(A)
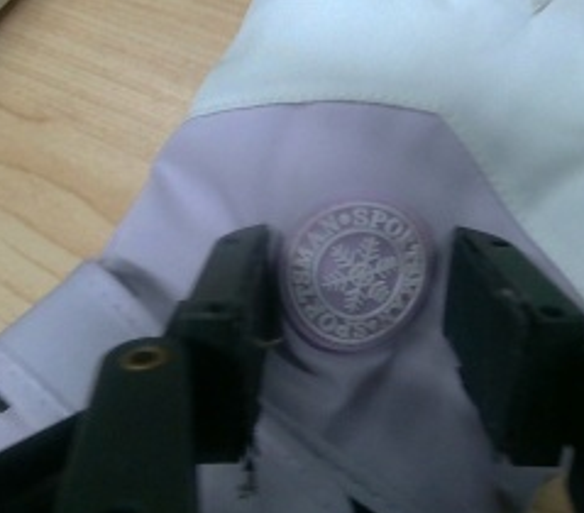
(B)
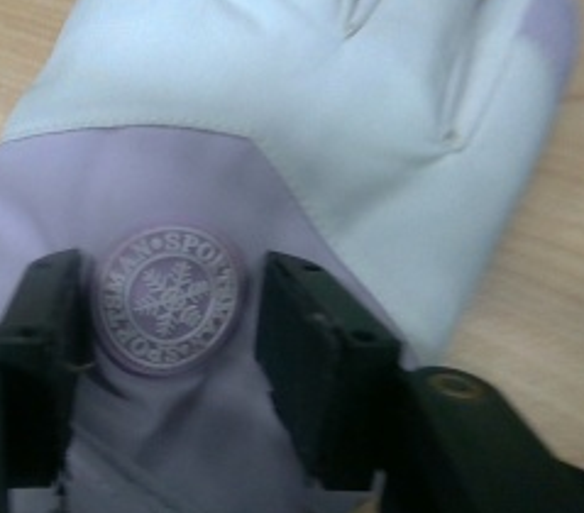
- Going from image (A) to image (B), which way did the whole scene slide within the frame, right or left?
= left
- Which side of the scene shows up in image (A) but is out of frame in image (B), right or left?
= left
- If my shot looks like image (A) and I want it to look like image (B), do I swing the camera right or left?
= right
